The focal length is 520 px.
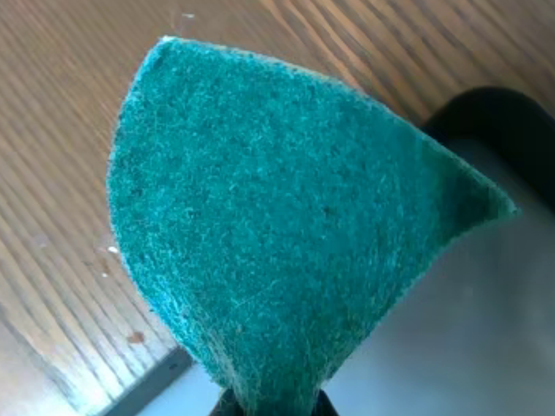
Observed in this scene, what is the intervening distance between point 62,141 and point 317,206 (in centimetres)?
19.4

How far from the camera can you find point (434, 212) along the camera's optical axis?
0.286 feet

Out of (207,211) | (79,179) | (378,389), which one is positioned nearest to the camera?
(207,211)

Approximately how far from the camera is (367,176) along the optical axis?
86 mm

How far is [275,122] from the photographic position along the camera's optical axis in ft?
0.285

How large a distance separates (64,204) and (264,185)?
0.180 metres

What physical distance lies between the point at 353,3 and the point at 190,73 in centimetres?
18.2

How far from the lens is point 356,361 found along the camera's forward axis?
0.714 feet

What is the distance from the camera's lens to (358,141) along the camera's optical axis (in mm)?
87

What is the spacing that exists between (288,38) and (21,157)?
13.8 centimetres

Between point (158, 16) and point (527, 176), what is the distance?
0.607ft

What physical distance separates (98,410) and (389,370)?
0.420 ft

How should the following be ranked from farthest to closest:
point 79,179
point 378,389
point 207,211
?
point 79,179
point 378,389
point 207,211

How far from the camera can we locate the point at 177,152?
87mm

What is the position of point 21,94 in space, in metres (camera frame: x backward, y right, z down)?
(-0.247, -0.123, -0.054)

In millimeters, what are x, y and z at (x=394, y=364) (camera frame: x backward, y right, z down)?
(-217, 50, 67)

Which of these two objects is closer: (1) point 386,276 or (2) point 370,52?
(1) point 386,276

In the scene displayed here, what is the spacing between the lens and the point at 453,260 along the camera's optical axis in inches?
8.79

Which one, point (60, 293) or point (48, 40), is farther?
point (48, 40)

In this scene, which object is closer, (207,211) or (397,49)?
(207,211)

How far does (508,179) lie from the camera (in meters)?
0.227

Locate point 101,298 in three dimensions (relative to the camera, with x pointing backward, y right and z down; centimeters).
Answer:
(-22.9, -7.9, 4.1)

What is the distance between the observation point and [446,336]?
218 millimetres
